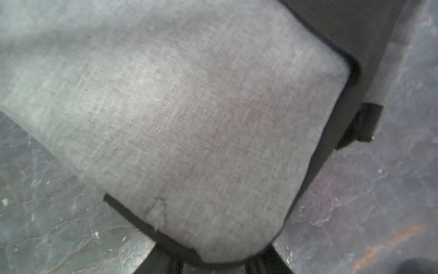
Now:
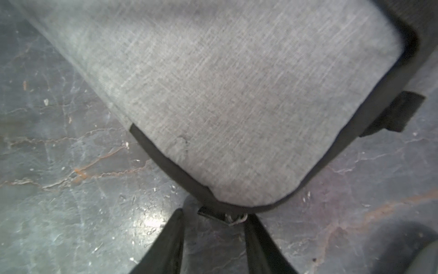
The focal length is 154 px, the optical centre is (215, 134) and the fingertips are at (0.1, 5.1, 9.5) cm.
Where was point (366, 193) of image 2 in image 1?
[347, 242]
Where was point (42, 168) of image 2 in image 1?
out of view
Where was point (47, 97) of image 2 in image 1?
[6, 196]
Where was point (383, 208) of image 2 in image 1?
[366, 254]
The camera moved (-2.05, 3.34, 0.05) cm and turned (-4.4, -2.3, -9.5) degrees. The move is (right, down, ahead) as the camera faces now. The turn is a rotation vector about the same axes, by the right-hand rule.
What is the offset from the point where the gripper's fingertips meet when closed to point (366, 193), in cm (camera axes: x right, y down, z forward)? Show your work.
Match in image 1: (347, 242)
Lens distortion: small
With the camera's turn undone = (347, 242) rotated by (4.4, 2.3, 9.5) degrees = (332, 248)
Parallax in y = 248 - 193 = 55 px
Pixels from centre = 248 - 134 = 114 px
Depth = (focal length × move down - pixels from centre × move ahead) / parallax = (154 × 3.34 - 114 × 0.05) / 55 = (514.36 - 5.7) / 55 = 508.66 / 55 = 9.2 cm
Right of the camera ≈ 9.1 cm
Down from the camera ≈ 3.3 cm
From the fingertips = (right, down, depth) - fingertips = (9.1, 3.3, 9.2) - (0.1, 5.1, 9.5) = (9.0, -1.8, -0.3) cm
Between the fingers? no
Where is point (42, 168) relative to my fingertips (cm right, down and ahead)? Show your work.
Match in image 1: out of view, so can't triangulate
Depth by eye ≈ 10.9 cm
Right of the camera = (x - centre x) × depth / focal length = (42 - 215) × 10.9 / 154 = -12.2 cm
Down from the camera = (y - centre y) × depth / focal length = (168 - 134) × 10.9 / 154 = 2.4 cm
From the fingertips = (right, down, depth) - fingertips = (-12.2, 2.4, 10.9) - (0.1, 5.1, 9.5) = (-12.3, -2.7, 1.4) cm
Between the fingers? no
